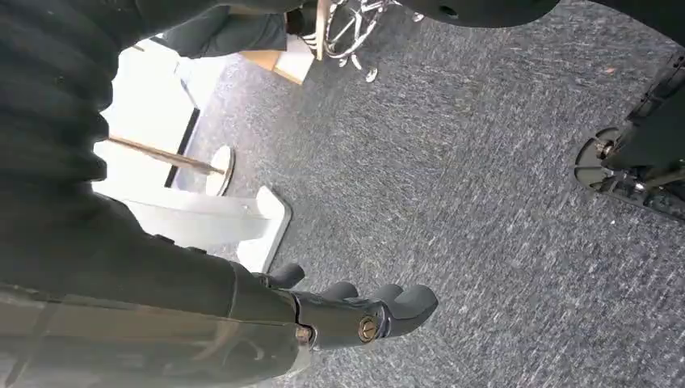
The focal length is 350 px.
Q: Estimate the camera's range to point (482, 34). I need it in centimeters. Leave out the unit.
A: 64
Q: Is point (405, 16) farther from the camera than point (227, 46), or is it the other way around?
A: point (227, 46)
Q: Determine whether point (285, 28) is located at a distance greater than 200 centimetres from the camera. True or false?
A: false
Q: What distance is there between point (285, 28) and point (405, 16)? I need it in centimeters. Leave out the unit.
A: 37
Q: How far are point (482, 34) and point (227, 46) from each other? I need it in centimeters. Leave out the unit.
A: 69
